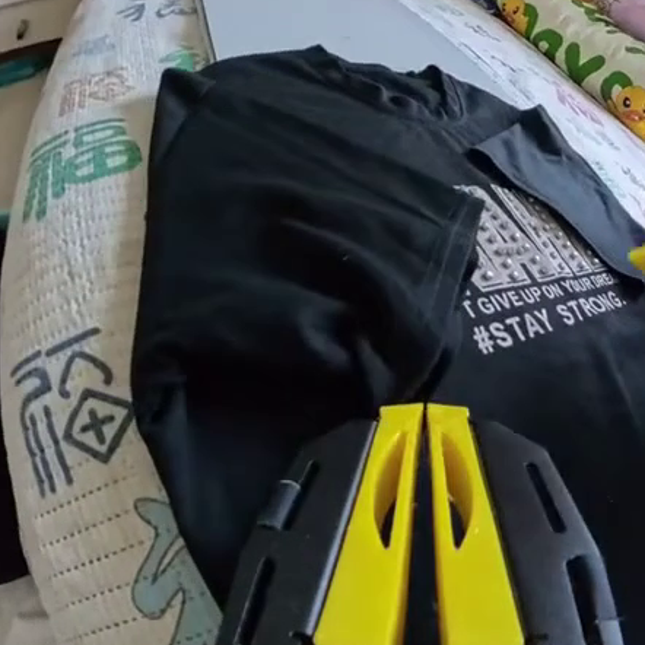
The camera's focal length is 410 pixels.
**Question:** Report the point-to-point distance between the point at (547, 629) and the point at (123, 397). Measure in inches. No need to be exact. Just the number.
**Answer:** 7

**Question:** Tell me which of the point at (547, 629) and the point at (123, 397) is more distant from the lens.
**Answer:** point at (123, 397)

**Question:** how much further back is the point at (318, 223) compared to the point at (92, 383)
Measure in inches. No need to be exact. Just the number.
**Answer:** 2

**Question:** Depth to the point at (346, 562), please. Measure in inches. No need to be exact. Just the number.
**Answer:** 3

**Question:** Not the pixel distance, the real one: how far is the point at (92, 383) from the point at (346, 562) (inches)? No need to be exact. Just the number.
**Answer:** 6

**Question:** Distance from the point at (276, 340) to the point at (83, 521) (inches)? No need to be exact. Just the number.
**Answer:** 5

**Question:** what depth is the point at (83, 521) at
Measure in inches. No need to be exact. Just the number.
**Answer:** 6

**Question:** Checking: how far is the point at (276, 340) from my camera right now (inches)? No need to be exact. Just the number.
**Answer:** 7

